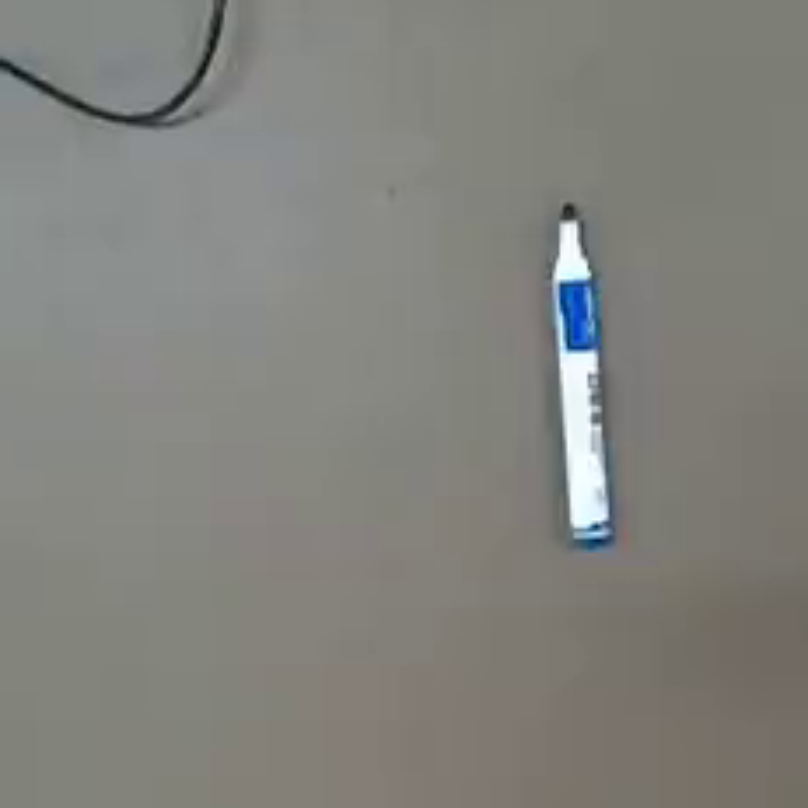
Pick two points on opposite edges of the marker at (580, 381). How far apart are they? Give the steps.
True span ≈ 13.5 cm
Edges: (570, 207), (591, 546)
Span in the image = √((591 - 570)² + (546 - 207)²) = 340 px
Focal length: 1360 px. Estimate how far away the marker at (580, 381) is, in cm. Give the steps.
Distance from the camera = focal length · true span / span in the image = 1360 · 13.5 / 340 = 54.0 cm
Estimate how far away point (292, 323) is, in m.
0.555
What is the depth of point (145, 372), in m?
0.561
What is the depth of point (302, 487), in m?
0.565
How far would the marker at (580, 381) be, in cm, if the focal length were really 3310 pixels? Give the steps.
Distance from the camera = focal length · true span / span in the image = 3310 · 13.5 / 340 = 131.4 cm
